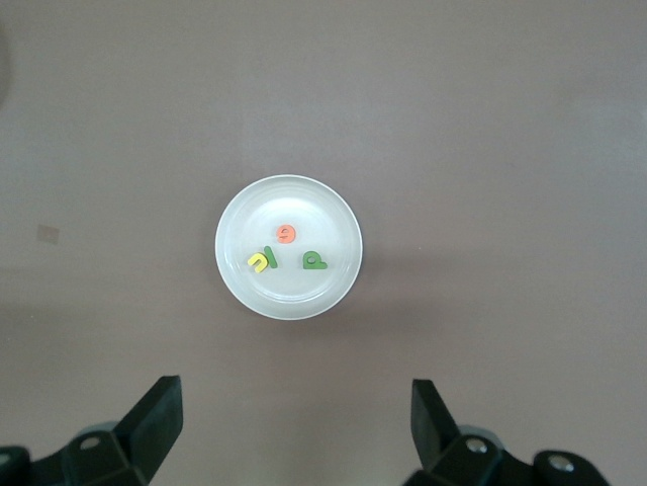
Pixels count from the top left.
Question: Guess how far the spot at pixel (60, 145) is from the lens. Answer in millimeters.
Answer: Maybe 534 millimeters.

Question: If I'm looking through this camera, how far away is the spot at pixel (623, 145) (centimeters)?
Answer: It's roughly 53 centimeters from the lens.

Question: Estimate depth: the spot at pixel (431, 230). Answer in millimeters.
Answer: Close to 548 millimeters.

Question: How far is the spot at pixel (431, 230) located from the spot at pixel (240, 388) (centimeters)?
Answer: It's about 36 centimeters.

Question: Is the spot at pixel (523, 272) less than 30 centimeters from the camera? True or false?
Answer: false

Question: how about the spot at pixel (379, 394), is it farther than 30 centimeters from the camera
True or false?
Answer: true

